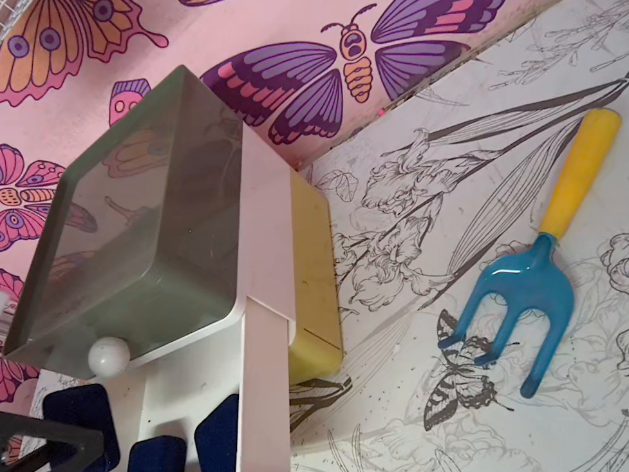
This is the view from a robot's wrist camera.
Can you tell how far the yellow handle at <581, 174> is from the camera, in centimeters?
33.5cm

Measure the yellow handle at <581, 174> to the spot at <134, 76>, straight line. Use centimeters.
45.9cm

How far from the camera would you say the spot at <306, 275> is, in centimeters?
40.8cm

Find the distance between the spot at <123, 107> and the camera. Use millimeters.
530mm

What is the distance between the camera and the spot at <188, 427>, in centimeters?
38.0cm

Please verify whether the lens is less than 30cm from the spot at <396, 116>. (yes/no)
No

